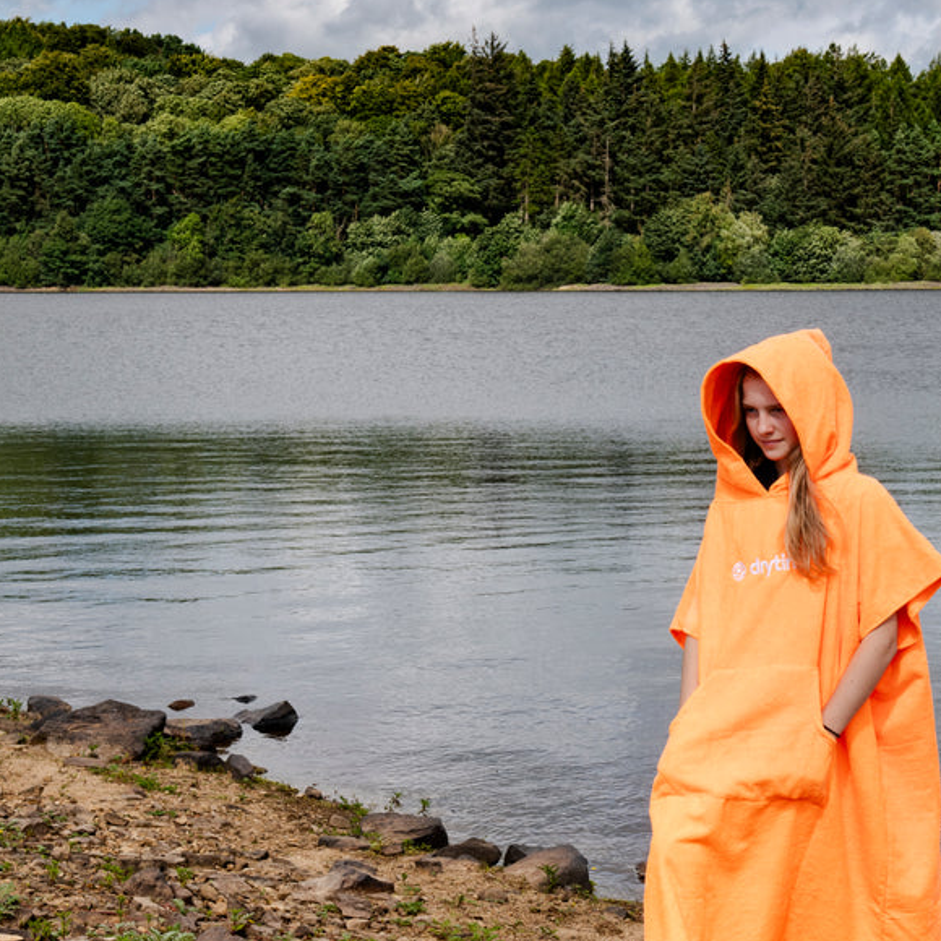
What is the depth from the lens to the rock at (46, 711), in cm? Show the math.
Opposite edges: (26, 711), (71, 711)
Actual span across the view ≈ 34.6 cm
Apparent span = 71 - 26 = 45 px
Focal length ≈ 1550 px
Distance from the camera = focal length · actual span / apparent span = 1550 · 34.6 / 45 = 1191.8 cm
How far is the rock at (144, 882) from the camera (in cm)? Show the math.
Opposite edges: (122, 883), (174, 894)
Actual span across the view ≈ 23.9 cm
Apparent span = √((174 - 122)² + (894 - 883)²) = 53 px
Distance from the camera = focal length · actual span / apparent span = 1550 · 23.9 / 53 = 699.0 cm
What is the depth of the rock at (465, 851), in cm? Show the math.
Opposite edges: (439, 848), (500, 860)
Actual span across the view ≈ 36.3 cm
Apparent span = √((500 - 439)² + (860 - 848)²) = 62 px
Distance from the camera = focal length · actual span / apparent span = 1550 · 36.3 / 62 = 907.5 cm
